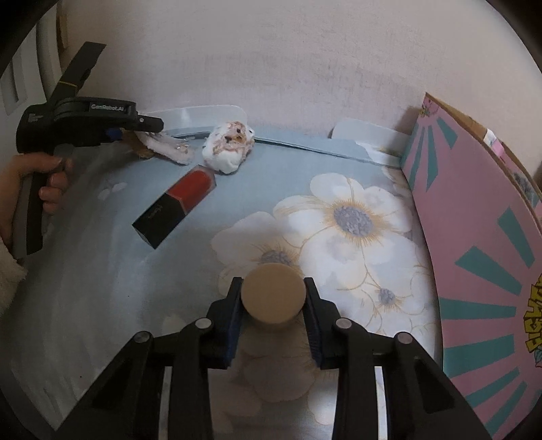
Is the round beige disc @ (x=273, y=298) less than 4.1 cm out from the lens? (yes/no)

No

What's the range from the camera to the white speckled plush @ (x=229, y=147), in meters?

0.174 m

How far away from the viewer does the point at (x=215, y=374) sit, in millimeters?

99 mm

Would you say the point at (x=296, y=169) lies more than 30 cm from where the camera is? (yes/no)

No

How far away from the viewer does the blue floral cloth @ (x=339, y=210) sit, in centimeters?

17.8 cm

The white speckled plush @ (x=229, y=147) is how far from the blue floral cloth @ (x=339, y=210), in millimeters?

113 mm

